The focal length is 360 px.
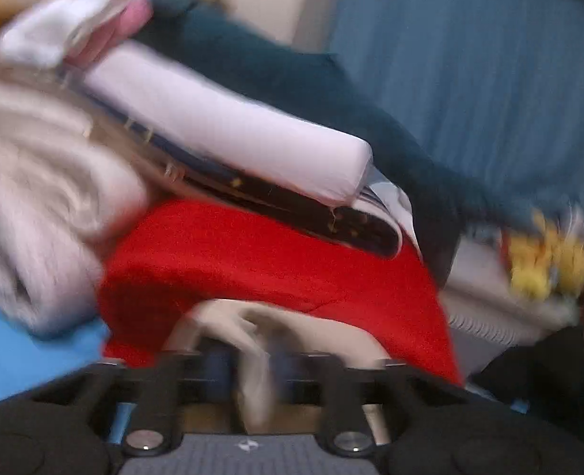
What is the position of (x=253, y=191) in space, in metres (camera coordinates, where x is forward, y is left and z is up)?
(0.525, 0.057, 0.069)

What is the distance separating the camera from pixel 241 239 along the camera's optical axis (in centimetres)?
46.5

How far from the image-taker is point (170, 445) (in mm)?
56

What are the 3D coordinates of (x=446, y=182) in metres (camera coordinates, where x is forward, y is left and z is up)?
(0.584, -0.278, 0.098)

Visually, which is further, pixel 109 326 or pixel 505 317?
pixel 505 317

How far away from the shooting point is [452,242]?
0.605m

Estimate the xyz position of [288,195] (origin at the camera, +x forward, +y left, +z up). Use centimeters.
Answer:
(52.4, 0.5, 6.2)

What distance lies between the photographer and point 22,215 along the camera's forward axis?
1.470 feet

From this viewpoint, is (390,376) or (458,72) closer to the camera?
(390,376)

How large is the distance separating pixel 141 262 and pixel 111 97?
0.318 meters

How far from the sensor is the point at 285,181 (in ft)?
1.677

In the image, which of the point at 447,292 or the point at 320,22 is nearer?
the point at 447,292

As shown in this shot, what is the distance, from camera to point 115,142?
518 mm

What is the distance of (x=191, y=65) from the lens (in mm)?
587

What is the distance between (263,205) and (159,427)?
1.568 feet

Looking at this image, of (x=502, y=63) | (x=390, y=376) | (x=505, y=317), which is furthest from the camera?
(x=502, y=63)

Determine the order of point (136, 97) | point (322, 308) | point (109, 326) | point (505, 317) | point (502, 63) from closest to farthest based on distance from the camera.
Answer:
1. point (322, 308)
2. point (109, 326)
3. point (136, 97)
4. point (505, 317)
5. point (502, 63)

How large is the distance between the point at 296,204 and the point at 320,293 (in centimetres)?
16.4

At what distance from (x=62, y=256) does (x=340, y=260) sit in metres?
0.422

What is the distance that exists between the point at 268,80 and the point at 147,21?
28.4 cm

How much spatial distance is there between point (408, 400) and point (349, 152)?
0.462 m

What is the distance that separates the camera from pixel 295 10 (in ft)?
3.003

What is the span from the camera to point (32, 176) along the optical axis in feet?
1.588
